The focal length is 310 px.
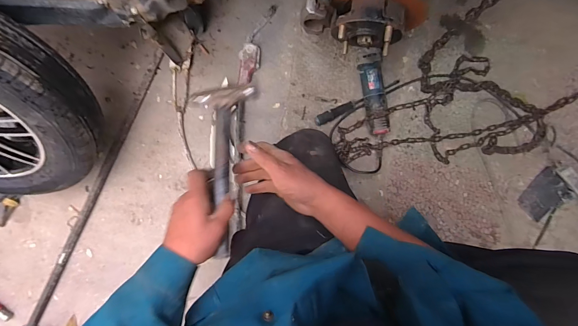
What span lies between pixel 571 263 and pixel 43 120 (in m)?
0.906

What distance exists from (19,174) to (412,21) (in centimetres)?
94.1

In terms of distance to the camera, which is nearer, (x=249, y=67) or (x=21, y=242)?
(x=249, y=67)

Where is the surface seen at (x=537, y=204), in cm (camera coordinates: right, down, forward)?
(73.1, 12.2, 92.2)

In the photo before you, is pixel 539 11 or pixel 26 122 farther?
pixel 539 11

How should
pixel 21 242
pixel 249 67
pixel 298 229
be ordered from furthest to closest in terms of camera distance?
1. pixel 21 242
2. pixel 249 67
3. pixel 298 229

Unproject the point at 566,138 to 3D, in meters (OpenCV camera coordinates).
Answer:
(0.819, -0.072, 0.925)

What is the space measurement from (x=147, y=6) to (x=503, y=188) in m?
1.009

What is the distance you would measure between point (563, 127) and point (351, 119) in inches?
24.88

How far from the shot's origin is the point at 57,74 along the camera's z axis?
0.597 meters

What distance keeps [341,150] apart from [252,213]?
34.0 cm

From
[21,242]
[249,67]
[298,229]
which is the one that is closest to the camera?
[298,229]

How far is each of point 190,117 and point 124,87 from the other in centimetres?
20.8

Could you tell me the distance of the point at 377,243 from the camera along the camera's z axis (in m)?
0.431

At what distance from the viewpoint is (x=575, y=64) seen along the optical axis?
0.921 meters

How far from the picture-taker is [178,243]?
1.376 feet

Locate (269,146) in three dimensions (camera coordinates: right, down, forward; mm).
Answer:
(-33, -27, 516)

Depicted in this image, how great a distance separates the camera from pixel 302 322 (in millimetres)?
213

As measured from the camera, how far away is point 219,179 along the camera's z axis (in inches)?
19.32

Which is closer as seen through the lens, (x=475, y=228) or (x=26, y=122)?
(x=26, y=122)

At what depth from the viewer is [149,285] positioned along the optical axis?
39.0 centimetres

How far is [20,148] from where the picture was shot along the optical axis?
69.8cm

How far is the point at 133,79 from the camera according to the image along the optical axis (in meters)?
0.877
